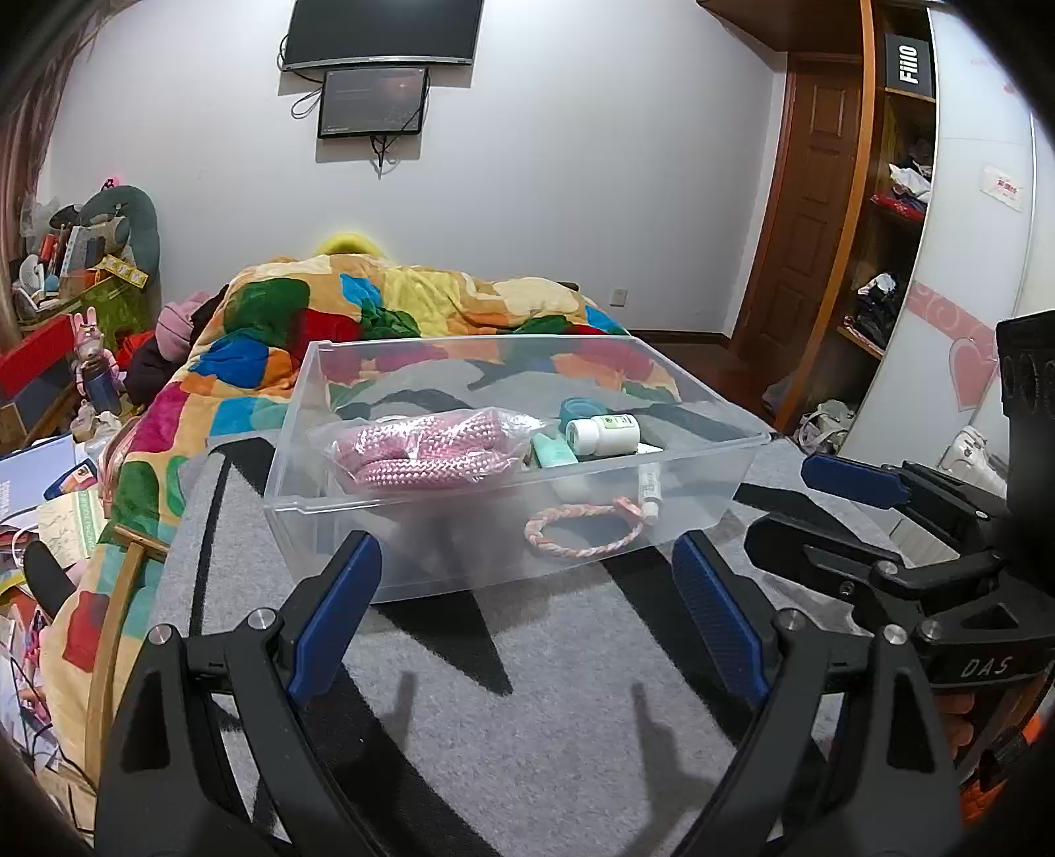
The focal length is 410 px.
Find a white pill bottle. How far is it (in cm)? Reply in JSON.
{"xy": [604, 434], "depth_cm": 27.7}
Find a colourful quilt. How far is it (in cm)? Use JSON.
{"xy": [368, 316], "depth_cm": 69.0}
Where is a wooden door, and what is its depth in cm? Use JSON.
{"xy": [804, 197], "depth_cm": 151.5}
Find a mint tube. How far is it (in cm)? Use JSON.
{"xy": [550, 451], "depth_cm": 27.7}
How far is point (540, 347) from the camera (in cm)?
30.0
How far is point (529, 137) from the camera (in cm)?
137.1
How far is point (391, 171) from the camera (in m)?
1.287
